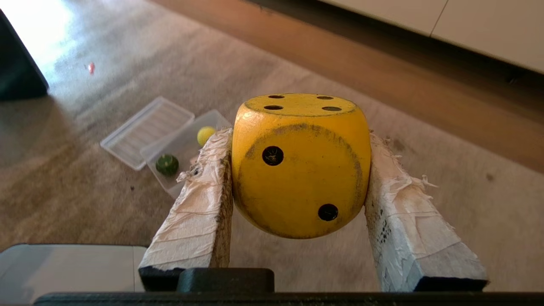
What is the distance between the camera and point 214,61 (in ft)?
3.784

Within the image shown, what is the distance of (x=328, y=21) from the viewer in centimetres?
135.2

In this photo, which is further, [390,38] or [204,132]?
[390,38]

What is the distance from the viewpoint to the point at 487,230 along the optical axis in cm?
74.5

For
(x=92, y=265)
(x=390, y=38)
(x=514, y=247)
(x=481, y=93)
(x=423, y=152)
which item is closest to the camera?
(x=92, y=265)

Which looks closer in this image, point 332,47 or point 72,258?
point 72,258

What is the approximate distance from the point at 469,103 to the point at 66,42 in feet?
5.681

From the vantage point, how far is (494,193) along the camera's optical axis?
811mm

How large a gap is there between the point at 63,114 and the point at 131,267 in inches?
32.22

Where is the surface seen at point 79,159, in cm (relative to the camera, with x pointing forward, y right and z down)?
(86.1, -61.5, 1.0)

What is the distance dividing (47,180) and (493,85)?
5.359ft

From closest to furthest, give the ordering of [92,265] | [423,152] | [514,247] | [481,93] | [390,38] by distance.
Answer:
[92,265] → [514,247] → [423,152] → [481,93] → [390,38]

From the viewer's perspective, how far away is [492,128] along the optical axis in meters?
0.953

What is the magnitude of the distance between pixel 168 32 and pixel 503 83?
147.0cm

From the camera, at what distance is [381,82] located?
108.4cm

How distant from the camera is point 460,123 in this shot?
963mm

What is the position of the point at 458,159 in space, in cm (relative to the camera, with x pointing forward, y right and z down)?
(87.2, 59.9, 1.0)

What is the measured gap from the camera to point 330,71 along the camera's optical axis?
1.120m

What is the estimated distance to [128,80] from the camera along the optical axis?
1080 mm

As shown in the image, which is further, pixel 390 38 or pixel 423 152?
pixel 390 38

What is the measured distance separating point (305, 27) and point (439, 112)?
72.2cm

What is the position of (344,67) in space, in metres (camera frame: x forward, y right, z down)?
(1.136, 0.299, -0.369)

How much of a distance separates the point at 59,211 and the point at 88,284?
0.463 m
